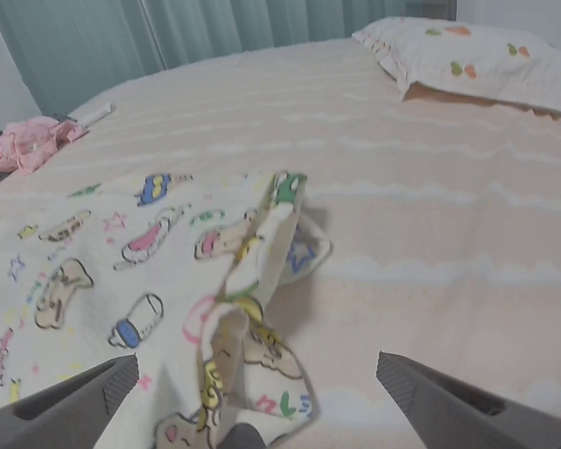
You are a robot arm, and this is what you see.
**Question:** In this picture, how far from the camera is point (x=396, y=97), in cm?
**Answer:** 34.2 centimetres

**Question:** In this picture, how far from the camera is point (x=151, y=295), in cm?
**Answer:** 11.6 centimetres

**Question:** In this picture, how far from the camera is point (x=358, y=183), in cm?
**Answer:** 20.9 centimetres

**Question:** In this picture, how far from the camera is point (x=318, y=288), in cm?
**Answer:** 14.5 centimetres

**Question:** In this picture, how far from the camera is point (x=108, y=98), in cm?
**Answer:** 95.6 centimetres

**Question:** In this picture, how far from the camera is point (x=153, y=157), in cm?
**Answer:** 31.4 centimetres

